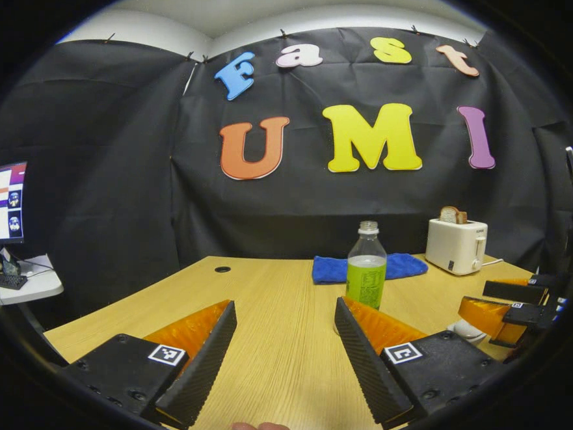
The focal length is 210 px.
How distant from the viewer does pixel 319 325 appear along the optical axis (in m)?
0.289

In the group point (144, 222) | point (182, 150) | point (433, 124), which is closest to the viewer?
point (433, 124)

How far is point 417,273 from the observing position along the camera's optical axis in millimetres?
434

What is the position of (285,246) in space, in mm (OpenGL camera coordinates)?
(-4, -118, -687)

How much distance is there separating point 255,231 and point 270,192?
0.163 metres

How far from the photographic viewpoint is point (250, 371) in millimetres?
182

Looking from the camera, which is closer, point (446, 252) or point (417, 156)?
point (446, 252)

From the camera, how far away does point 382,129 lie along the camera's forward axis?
591 millimetres

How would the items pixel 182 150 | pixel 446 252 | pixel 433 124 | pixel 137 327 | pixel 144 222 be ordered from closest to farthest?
pixel 137 327
pixel 446 252
pixel 433 124
pixel 144 222
pixel 182 150

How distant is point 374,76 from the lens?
59.3cm

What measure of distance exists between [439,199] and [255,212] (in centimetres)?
62.6

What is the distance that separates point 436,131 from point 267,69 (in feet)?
2.561

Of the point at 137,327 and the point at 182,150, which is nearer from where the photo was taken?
the point at 137,327

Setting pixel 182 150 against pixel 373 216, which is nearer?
pixel 373 216

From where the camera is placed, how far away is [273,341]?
251mm

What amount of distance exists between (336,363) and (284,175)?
24.15 inches

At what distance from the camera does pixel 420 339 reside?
6.7 cm

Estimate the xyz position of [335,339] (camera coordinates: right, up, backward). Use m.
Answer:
(0.072, -0.204, -0.246)

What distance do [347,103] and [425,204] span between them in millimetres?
480

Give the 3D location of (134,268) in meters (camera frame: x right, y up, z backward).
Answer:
(-0.563, -0.223, -0.596)

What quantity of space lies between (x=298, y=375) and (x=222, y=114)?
3.247ft

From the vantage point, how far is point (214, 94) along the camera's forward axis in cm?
80.8

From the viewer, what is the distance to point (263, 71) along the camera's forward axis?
0.749m
